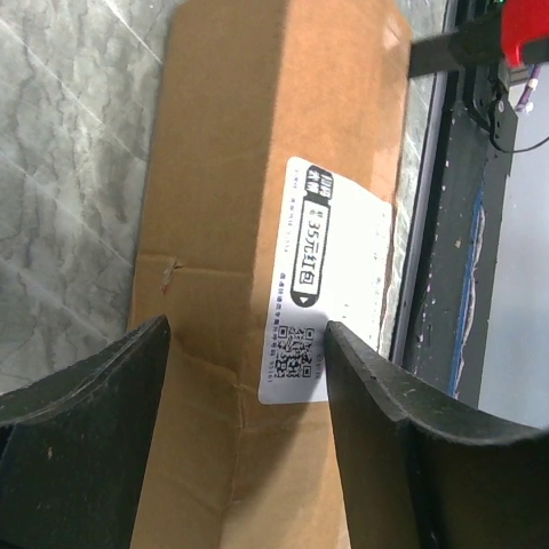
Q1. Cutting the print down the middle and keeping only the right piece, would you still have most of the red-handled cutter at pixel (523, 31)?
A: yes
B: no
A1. A: yes

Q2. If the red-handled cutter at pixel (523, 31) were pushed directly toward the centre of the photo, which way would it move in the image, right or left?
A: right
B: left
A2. B: left

